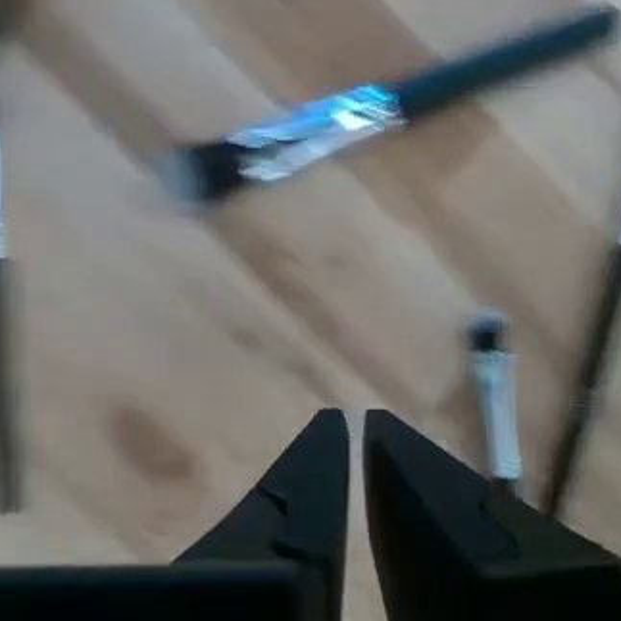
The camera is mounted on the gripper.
Operator: Please report the up or down distance, in the wrist camera image, between the gripper's pointing line and the black handle located at (504, 62). No need to be exact.
Robot: 6 cm up.
Operator: Tell me the along-axis distance from the gripper's tips to the silver ferrule located at (350, 116). No need to be exact.
Robot: 10 cm.
Operator: Compared with the jaws, is the black handle located at (504, 62) on the left or the right?
Robot: Right.
Operator: In the wrist image, what vertical offset does the silver ferrule located at (350, 116) have from the end effector's pointing axis? No need to be exact.
Robot: 5 cm up.
